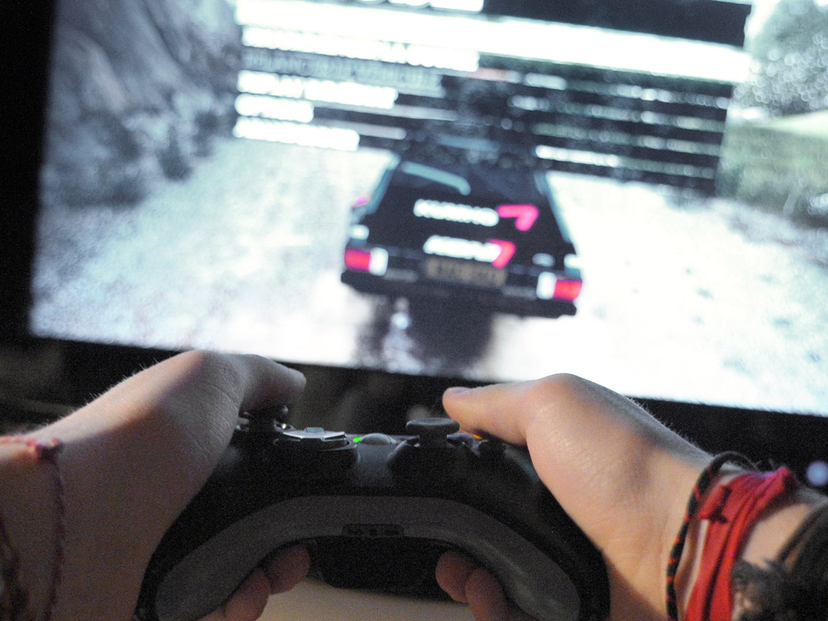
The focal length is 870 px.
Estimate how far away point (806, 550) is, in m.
0.228
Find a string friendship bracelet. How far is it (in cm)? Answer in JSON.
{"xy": [722, 559], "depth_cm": 24.7}
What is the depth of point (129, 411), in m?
0.278
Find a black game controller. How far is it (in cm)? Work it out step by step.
Pixel: (376, 519)
Endpoints: (179, 516), (587, 538)
Span in pixels = √((587 - 179)² + (538 - 516)²) = 409 px
Physical span ≈ 13.6 cm
Depth = focal length × physical span / span in pixels = 870 × 13.6 / 409 = 28.9 cm
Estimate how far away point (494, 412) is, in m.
0.345
